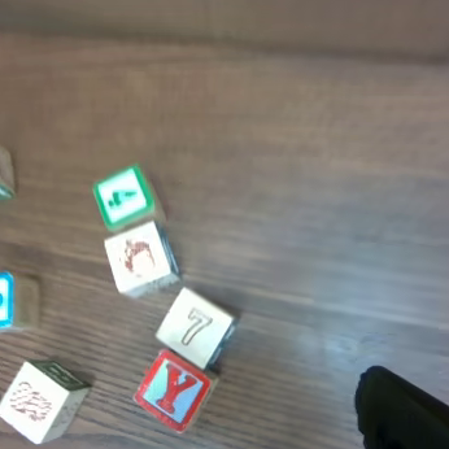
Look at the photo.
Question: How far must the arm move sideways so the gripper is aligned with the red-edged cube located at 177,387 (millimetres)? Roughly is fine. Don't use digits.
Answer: five millimetres left

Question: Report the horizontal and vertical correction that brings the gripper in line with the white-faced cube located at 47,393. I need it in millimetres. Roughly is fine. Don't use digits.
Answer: seventy-two millimetres left, then ninety-five millimetres down

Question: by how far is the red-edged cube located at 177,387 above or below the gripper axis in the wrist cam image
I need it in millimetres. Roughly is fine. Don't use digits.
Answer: eighty-two millimetres down

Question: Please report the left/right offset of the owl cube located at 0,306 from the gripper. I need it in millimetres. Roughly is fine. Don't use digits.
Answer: one hundred four millimetres left

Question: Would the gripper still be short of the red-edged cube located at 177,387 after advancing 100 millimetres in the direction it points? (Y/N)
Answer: N

